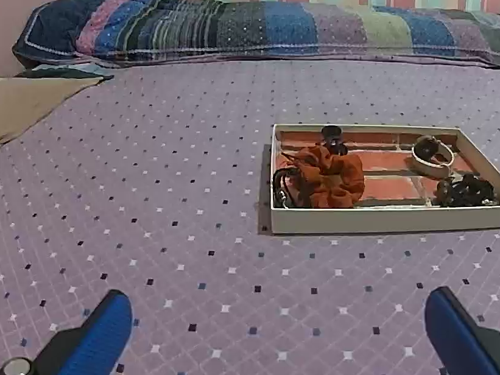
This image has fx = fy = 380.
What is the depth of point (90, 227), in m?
0.425
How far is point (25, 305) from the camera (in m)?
0.308
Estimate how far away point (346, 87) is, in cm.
90.6
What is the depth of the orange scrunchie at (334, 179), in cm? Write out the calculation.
Real size ≈ 7.6 cm
Edge pixels: (301, 176), (363, 176)
Apparent size = 363 − 301 = 62 px
Depth = focal length × real size / apparent size = 380 × 7.6 / 62 = 46.6 cm
